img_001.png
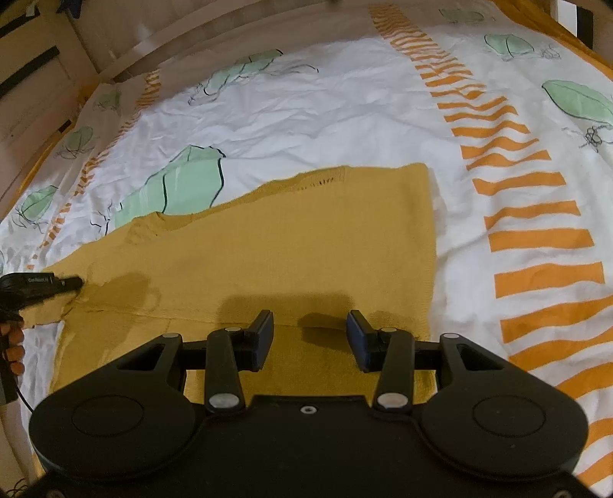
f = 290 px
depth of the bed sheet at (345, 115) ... 30 centimetres
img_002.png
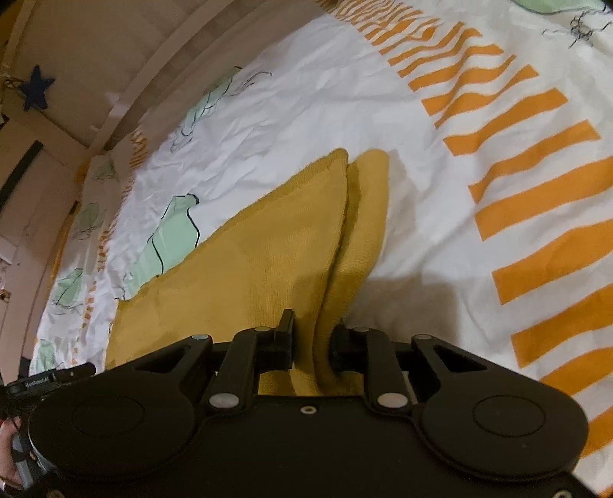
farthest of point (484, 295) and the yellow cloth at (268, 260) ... the yellow cloth at (268, 260)
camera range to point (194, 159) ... 43 centimetres
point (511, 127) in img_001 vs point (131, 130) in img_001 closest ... point (511, 127) in img_001
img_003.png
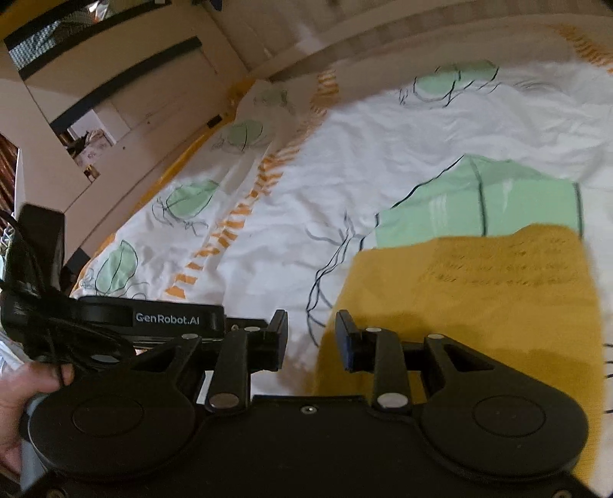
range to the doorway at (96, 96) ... 62 centimetres
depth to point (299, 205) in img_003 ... 41 centimetres
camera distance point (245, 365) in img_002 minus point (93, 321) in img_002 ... -38 centimetres
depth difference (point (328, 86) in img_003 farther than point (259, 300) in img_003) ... 50 centimetres
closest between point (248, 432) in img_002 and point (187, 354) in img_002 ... point (248, 432) in img_002
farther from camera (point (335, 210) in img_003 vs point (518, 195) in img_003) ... point (335, 210) in img_003
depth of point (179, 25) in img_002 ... 65 centimetres
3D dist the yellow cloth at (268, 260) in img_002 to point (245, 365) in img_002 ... 10 centimetres
